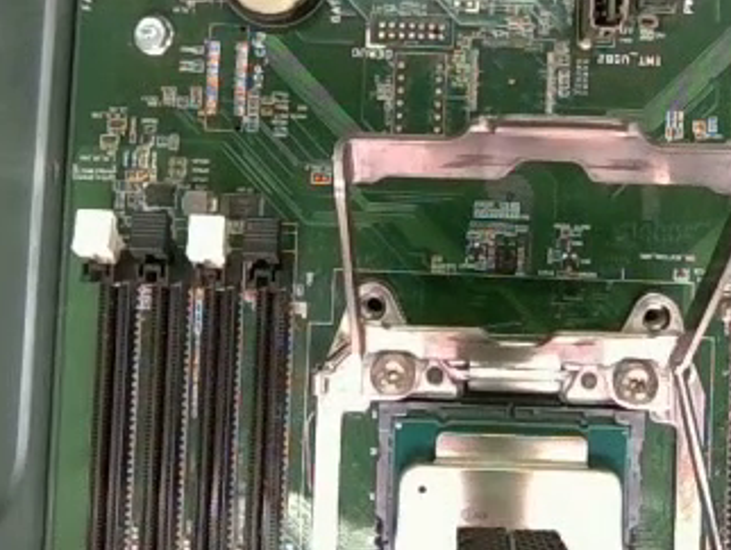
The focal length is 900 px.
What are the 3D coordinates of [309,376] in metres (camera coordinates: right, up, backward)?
(-0.011, -0.019, -0.181)

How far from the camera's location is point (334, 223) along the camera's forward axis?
0.590 feet

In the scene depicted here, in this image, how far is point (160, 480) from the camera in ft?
0.601

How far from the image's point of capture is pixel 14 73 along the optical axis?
16.8 centimetres

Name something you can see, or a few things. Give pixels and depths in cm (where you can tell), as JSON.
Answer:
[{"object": "socket", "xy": [500, 430], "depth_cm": 17.3}, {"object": "cover", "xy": [557, 157]}, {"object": "chip", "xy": [514, 489], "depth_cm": 17.1}]

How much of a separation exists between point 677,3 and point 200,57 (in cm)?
9.7

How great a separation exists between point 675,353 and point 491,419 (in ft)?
0.121

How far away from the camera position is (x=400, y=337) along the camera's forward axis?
0.579ft

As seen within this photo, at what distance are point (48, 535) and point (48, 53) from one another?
94 millimetres

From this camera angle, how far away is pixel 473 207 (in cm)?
17.7

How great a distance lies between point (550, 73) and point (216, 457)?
0.100m

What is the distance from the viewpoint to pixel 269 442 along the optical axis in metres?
0.181

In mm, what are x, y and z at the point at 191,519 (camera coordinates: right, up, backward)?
(-33, -47, -183)

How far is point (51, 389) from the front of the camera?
0.185m

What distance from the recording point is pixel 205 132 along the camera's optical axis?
7.15 inches
